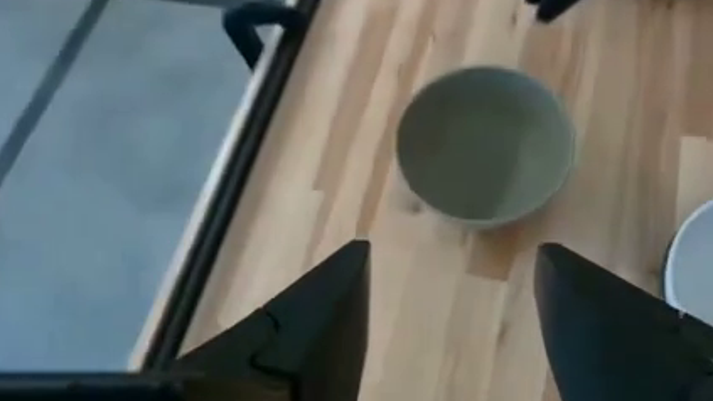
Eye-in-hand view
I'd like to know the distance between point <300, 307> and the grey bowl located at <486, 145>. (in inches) 17.7
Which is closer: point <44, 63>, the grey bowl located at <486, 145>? grey bowl located at <486, 145>
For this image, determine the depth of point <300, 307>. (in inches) 3.1
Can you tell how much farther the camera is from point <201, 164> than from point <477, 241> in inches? 46.2
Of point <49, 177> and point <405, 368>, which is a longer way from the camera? point <49, 177>
